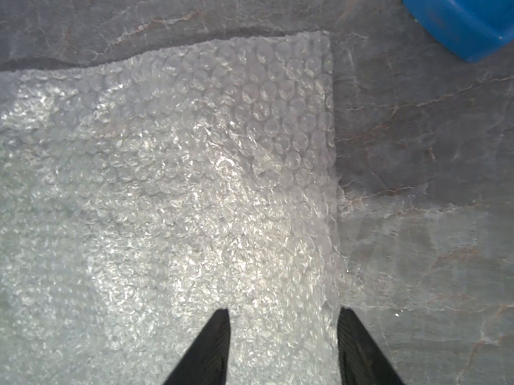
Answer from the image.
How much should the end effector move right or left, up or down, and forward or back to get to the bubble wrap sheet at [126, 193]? Left by 0.108m, up by 0.002m and forward by 0.091m.
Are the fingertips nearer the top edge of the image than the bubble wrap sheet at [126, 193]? No.
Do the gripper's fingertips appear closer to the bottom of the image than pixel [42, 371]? No.
